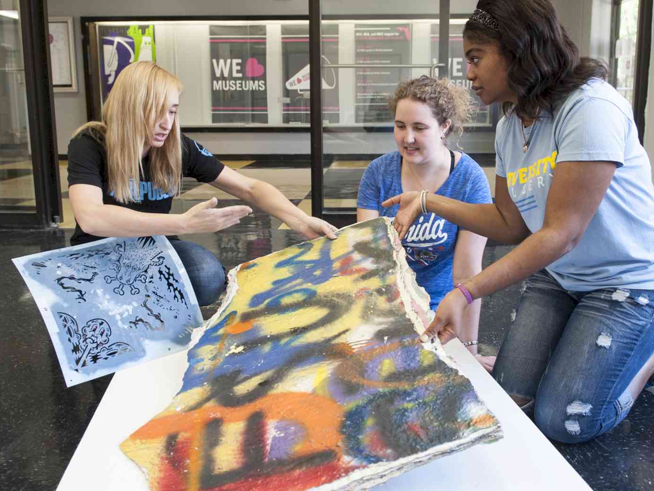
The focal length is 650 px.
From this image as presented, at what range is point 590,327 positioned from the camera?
1.63m

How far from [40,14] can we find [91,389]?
138 inches

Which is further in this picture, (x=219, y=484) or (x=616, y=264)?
(x=616, y=264)

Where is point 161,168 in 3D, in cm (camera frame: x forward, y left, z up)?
(208, 52, 25)

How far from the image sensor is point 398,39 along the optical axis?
4335 millimetres

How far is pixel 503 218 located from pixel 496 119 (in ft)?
9.74

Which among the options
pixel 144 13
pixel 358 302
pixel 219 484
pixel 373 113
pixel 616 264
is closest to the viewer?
pixel 219 484

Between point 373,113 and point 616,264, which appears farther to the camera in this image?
point 373,113

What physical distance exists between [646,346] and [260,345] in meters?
1.02

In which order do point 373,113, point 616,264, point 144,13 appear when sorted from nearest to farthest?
point 616,264 → point 373,113 → point 144,13

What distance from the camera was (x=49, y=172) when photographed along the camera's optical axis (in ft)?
16.1

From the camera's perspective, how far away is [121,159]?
77.0 inches

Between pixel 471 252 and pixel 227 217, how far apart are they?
2.52ft

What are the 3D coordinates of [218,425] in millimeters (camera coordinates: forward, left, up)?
(1051, 174, -288)

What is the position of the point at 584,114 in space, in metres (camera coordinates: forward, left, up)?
(1.41, -0.56, 0.28)

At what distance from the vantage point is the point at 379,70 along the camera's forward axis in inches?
174

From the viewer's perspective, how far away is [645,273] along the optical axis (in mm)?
1618

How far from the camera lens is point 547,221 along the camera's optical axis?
54.8 inches

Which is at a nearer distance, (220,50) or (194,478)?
(194,478)

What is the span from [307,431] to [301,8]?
26.5 ft

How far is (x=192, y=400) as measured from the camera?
1143 millimetres

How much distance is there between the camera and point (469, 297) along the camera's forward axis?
51.4 inches

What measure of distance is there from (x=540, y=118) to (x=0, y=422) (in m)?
1.75
